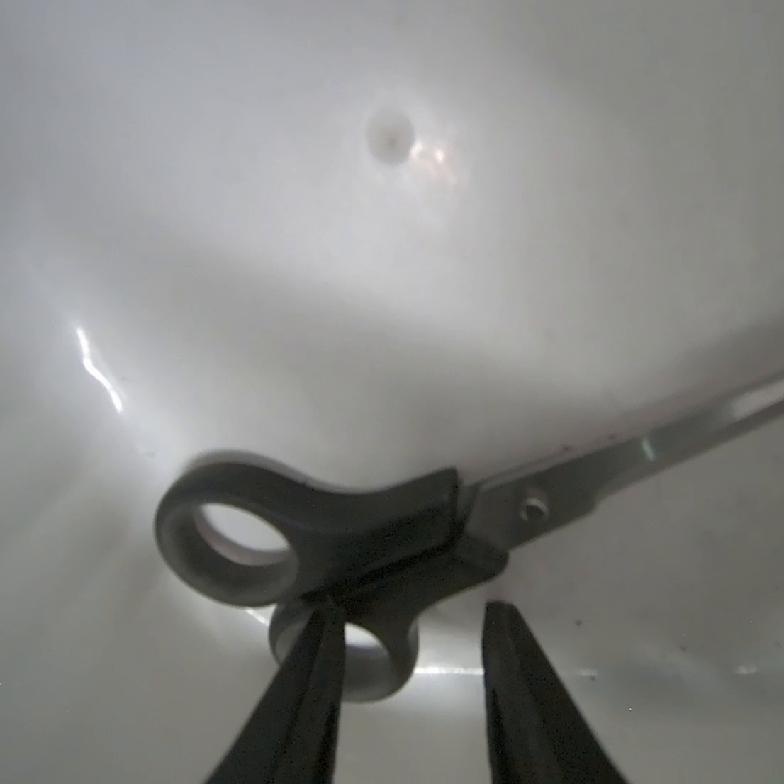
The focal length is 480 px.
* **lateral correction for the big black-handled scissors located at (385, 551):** left 6 mm
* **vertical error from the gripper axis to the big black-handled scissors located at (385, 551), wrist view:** up 12 mm
